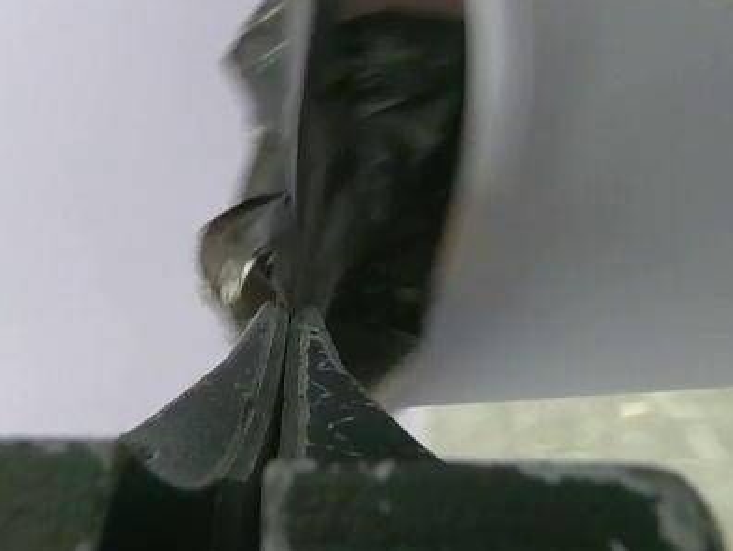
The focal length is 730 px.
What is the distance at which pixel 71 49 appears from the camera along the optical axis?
2.058 ft

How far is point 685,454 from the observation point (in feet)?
1.558

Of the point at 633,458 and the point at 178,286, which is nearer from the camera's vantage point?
the point at 633,458

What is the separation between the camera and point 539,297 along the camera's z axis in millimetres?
249

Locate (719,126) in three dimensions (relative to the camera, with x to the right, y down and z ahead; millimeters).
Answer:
(129, -55, 271)

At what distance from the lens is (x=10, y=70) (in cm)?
60.6

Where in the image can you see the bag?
(304, 142)

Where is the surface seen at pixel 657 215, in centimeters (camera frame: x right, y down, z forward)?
(10.1, -2.1, 26.0)

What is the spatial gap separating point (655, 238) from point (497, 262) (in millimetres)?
70

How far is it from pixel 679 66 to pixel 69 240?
20.95 inches

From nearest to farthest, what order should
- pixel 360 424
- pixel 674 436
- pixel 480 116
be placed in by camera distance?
pixel 360 424 → pixel 480 116 → pixel 674 436

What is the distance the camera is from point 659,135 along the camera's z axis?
0.836 ft

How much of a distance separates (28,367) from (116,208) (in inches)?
6.27

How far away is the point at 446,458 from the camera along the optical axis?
0.726 metres

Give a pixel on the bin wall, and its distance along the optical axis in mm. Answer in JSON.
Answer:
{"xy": [663, 215], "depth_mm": 262}

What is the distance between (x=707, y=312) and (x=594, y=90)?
113 mm

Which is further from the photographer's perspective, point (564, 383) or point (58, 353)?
point (58, 353)

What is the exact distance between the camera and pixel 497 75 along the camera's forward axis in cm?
21.7

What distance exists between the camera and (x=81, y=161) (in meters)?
0.637
